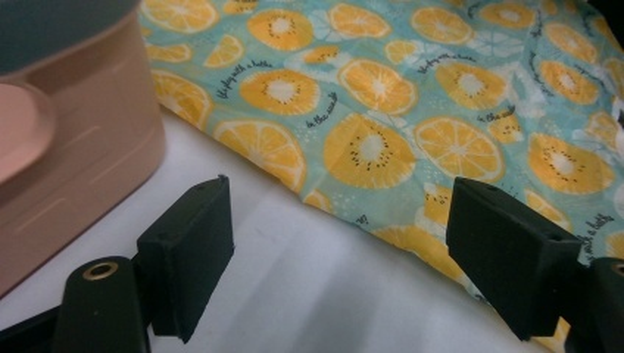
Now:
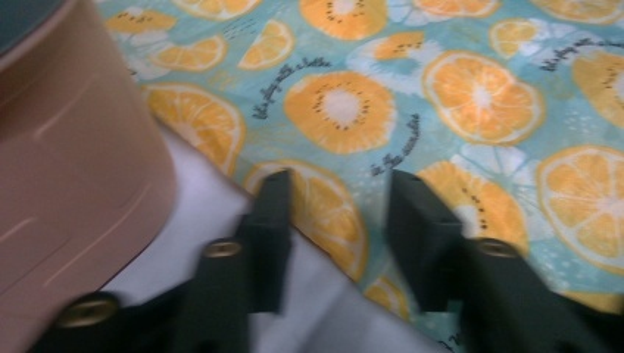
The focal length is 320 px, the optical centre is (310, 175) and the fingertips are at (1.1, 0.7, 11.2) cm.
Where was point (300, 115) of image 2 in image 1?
[252, 96]
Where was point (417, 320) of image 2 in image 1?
[337, 212]
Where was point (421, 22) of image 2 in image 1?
[337, 40]
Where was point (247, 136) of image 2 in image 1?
[214, 106]
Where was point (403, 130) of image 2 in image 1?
[326, 99]
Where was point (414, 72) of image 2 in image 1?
[332, 71]
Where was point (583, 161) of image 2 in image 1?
[440, 125]
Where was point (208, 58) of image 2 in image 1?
[179, 56]
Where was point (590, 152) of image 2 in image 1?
[444, 120]
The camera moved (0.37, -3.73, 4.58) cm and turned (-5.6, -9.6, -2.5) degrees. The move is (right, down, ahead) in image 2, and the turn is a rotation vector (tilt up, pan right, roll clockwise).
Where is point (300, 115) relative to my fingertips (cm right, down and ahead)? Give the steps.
Same point in image 1: (252, 96)
Lens distortion: small
Corrected for the turn = (252, 96) rotated by (5.6, 9.6, 2.5) degrees = (310, 62)
Disparity in y = 62 - 115 = -53 px
Pixels from centre = 62 - 175 = -113 px
Depth = (focal length * move down - pixels from centre * move ahead) / disparity = (320 * (-3.73) - (-113) * 4.58) / (-53) = (-1193.6 - (-517.54)) / (-53) = -676.06 / (-53) = 12.8 cm
Right of the camera = (x - centre x) * depth / focal length = (300 - 310) * 12.8 / 320 = -0.4 cm
Down from the camera = (y - centre y) * depth / focal length = (115 - 175) * 12.8 / 320 = -2.4 cm
Offset = (right, down, depth) - fingertips = (-0.4, -2.4, 12.8) - (1.1, 0.7, 11.2) = (-1.5, -3.1, 1.6) cm
Between the fingers? no
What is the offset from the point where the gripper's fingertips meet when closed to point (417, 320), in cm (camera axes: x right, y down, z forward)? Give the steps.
Same point in image 1: (337, 212)
Lens distortion: small
Corrected for the turn = (337, 212) rotated by (5.6, 9.6, 2.5) degrees = (391, 183)
Disparity in y = 183 - 320 = -137 px
Pixels from centre = 183 - 175 = 8 px
Depth = (focal length * move down - pixels from centre * move ahead) / disparity = (320 * (-3.73) - 8 * 4.58) / (-137) = (-1193.6 - 36.64) / (-137) = -1230.24 / (-137) = 9.0 cm
Right of the camera = (x - centre x) * depth / focal length = (417 - 310) * 9.0 / 320 = 3.0 cm
Down from the camera = (y - centre y) * depth / focal length = (320 - 175) * 9.0 / 320 = 4.1 cm
Offset = (right, down, depth) - fingertips = (3.0, 4.1, 9.0) - (1.1, 0.7, 11.2) = (1.9, 3.4, -2.2) cm
Between the fingers? no
